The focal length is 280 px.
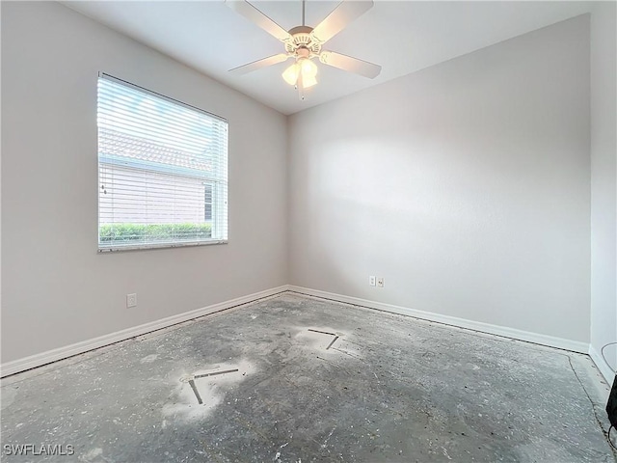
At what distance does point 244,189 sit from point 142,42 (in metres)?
1.71

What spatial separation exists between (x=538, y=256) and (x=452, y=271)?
71 centimetres

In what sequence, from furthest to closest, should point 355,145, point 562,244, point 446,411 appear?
1. point 355,145
2. point 562,244
3. point 446,411

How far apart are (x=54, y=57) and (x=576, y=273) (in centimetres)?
436

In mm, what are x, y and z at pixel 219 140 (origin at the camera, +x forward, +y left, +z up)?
(3285, 1048, 1070)

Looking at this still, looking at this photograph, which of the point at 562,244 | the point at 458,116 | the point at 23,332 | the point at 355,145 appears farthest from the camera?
the point at 355,145

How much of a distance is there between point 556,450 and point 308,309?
2.38 meters

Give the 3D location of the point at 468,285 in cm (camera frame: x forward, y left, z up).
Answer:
(278, -158, -54)

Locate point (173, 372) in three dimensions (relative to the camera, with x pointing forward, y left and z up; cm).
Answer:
(191, 93, -97)

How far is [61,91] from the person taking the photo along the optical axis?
2.07 metres

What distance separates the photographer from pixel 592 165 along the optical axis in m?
2.18

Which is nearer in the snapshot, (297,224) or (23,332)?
(23,332)

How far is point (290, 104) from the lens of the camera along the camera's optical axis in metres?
3.86

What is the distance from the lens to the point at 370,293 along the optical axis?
3.44m

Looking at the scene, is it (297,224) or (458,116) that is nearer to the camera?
(458,116)

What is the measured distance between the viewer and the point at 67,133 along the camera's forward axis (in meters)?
2.10

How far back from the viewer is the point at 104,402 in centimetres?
159

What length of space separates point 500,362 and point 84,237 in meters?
3.35

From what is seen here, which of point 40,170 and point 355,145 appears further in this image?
point 355,145

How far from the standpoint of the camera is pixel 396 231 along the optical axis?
3230 mm

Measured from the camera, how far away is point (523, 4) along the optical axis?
212cm

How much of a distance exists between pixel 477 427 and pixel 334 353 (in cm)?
104

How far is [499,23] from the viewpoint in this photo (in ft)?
7.55
